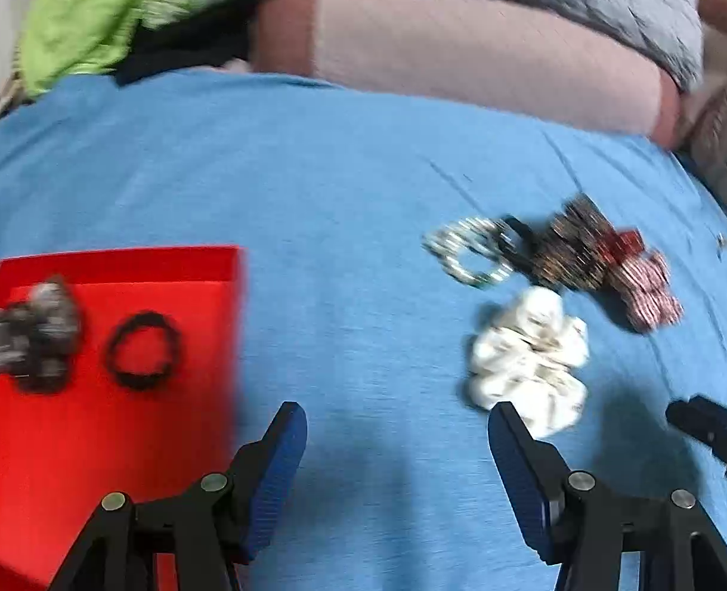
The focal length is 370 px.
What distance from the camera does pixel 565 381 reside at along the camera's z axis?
19.7cm

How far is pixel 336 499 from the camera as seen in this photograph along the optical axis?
170mm

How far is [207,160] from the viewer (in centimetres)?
32.2

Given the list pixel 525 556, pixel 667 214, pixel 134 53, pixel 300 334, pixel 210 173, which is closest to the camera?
pixel 525 556

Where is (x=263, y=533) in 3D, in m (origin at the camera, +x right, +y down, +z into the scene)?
(-0.025, 0.055, 0.071)

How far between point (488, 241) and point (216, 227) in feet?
0.728

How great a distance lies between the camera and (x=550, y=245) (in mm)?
263

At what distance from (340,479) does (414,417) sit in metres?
0.056

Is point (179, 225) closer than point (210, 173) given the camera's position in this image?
Yes

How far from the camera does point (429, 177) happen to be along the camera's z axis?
1.107ft

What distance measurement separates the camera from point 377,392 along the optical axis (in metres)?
0.209

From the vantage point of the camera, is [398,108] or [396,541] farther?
[398,108]

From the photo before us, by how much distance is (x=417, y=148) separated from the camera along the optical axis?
368 mm

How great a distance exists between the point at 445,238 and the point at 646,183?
38.8 cm

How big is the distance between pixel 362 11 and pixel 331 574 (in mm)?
593

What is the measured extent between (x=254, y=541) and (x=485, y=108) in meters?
0.594

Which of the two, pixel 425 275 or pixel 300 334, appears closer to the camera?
pixel 300 334

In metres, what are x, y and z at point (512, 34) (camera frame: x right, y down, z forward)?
(0.209, -0.397, 0.412)

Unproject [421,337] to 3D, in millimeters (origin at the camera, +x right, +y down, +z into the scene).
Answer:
(38, 27, 234)

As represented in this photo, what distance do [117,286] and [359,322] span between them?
0.593 feet

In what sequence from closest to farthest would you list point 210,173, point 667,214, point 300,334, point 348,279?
point 300,334 < point 348,279 < point 210,173 < point 667,214

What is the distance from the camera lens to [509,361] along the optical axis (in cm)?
20.3

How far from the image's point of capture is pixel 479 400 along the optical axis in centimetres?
20.1
